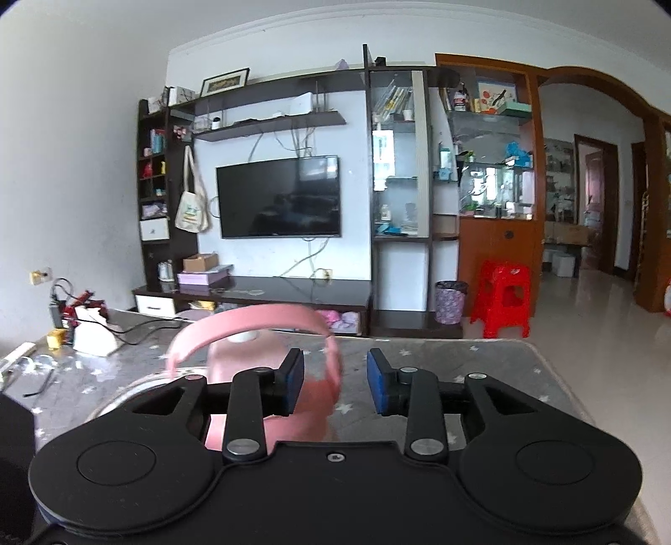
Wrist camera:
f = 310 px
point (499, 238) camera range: 2.15 m
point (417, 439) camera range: 0.06 m
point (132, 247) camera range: 2.27 m
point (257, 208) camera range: 2.41 m
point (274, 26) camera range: 2.03 m
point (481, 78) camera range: 2.02 m
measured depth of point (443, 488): 0.05 m
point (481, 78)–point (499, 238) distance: 1.37 m
